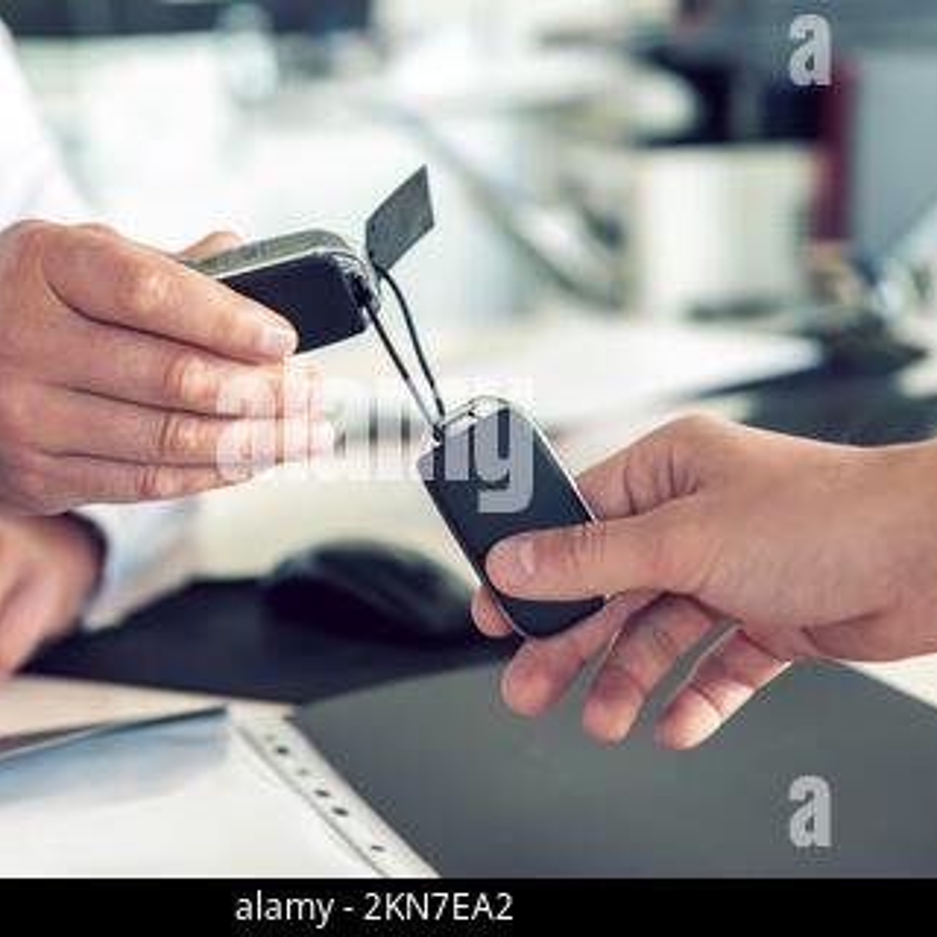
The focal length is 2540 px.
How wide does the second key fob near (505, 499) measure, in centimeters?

I'd estimate 4 centimetres.

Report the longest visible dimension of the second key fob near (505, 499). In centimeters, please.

Somewhere around 8 centimetres.

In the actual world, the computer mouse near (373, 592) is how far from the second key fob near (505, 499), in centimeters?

Straight line: 23 centimetres.

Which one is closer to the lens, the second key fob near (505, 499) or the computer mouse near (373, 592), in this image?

The nearer one is the second key fob.

